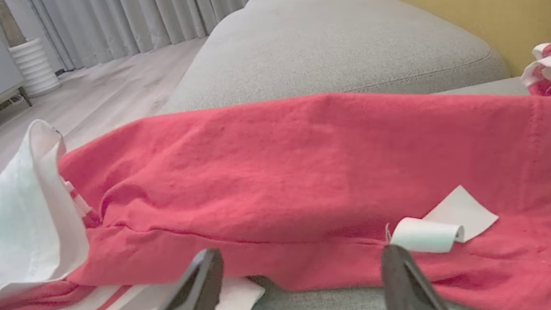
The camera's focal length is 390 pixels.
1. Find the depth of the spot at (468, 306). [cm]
The spot at (468, 306) sits about 14.8 cm away.
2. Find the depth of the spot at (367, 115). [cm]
The spot at (367, 115) sits about 19.6 cm away.
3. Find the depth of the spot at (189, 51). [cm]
The spot at (189, 51) sits about 315.9 cm away.
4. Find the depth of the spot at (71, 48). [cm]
The spot at (71, 48) sits about 371.1 cm away.
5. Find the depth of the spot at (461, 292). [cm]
The spot at (461, 292) sits about 15.1 cm away.
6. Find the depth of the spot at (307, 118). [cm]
The spot at (307, 118) sits about 19.8 cm away.
